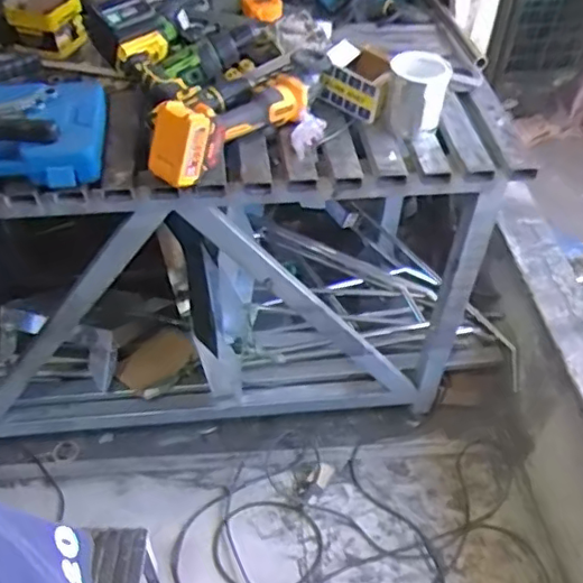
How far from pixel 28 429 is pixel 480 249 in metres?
1.13

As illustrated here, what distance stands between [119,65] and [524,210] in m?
1.20

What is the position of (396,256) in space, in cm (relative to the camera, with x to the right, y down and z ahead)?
(32.6, -10.7, 203.1)

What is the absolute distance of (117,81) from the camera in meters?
1.28

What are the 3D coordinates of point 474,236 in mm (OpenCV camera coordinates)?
(361, -107, 1292)

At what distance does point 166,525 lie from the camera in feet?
5.01

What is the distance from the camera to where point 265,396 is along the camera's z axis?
63.66 inches

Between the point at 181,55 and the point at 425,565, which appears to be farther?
the point at 425,565

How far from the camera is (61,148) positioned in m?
1.04

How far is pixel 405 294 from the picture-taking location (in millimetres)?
1825

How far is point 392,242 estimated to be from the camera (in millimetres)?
2020

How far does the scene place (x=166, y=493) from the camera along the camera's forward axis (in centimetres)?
158.6

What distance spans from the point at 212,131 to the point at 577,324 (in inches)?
39.57

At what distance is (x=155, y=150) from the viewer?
3.383 feet

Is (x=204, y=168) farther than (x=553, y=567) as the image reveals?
No

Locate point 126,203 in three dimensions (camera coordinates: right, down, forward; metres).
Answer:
(-0.277, -0.146, 1.099)

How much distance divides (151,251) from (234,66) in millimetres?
806

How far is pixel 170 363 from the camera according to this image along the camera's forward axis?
159.0cm

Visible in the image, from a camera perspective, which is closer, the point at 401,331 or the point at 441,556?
the point at 441,556

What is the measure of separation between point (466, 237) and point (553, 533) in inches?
32.08

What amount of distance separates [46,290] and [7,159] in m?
0.75

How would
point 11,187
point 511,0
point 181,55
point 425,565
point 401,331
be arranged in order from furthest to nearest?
point 511,0, point 401,331, point 425,565, point 181,55, point 11,187

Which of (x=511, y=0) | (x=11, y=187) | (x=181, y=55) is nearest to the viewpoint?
(x=11, y=187)
